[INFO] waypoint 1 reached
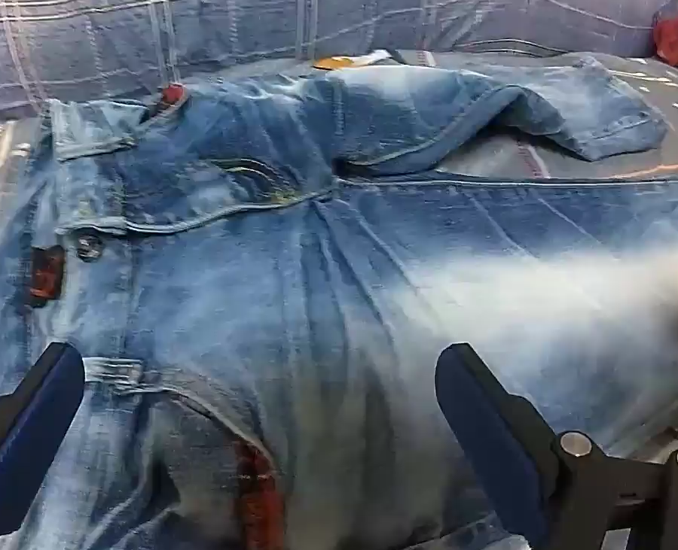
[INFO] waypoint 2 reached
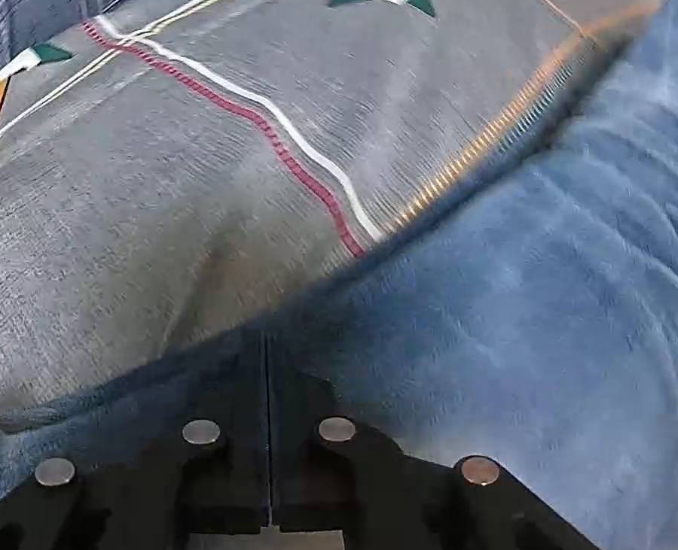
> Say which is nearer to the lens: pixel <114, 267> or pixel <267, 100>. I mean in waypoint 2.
pixel <114, 267>
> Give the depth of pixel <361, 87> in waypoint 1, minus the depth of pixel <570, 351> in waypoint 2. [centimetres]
13.5 cm
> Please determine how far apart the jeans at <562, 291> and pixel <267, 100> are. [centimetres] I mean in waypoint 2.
15.5 cm
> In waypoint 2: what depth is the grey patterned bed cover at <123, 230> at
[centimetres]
16.6 cm
